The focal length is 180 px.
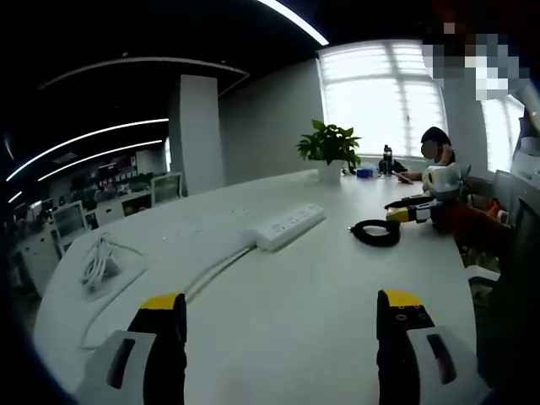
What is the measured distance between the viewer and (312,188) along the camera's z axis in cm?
80.0

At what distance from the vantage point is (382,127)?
1.83 m

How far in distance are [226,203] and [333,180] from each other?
1.986ft

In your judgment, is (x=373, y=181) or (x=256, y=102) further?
(x=256, y=102)

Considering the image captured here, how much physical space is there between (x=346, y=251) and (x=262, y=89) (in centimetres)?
333.7

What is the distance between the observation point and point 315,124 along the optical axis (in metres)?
0.96

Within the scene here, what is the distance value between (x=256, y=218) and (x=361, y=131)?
7.307 feet

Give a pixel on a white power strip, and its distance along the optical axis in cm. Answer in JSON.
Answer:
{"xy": [288, 227], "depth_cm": 33.4}

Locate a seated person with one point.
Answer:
(434, 155)

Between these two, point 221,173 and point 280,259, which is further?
point 221,173

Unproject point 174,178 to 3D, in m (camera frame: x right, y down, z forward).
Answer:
(-1.220, -0.389, 1.835)

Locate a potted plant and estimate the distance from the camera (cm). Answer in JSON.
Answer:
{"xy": [329, 149], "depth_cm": 87.2}

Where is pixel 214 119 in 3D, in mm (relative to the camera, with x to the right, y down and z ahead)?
(-1164, -1704, 2853)

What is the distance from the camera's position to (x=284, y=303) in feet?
0.61

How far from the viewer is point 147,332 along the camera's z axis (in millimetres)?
54

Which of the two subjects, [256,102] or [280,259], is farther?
[256,102]

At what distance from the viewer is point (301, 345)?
0.13 metres

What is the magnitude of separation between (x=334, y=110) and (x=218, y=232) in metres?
2.49

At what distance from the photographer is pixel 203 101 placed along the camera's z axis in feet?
8.50

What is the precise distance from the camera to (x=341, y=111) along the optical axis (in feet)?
6.90
